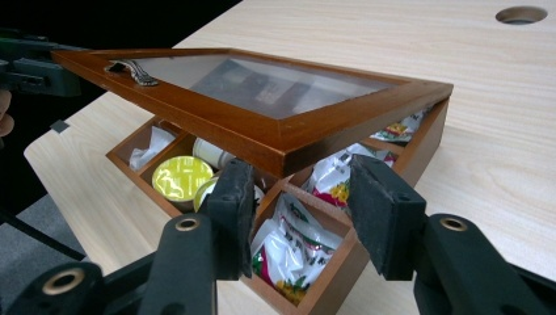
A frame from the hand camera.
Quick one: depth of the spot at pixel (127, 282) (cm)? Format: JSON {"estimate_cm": 6.3}
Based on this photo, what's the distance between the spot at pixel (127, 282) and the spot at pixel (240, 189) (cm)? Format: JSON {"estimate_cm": 3.3}
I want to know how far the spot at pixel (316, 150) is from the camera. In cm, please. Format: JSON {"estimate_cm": 8.9}
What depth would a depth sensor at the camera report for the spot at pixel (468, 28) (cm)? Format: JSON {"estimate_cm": 36.1}
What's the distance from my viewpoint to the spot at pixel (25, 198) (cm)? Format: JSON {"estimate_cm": 106.2}
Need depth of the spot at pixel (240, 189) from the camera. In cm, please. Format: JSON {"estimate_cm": 7.6}
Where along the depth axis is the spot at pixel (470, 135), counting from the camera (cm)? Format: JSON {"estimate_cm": 25.1}
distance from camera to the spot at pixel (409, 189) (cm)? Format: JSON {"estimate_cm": 7.4}
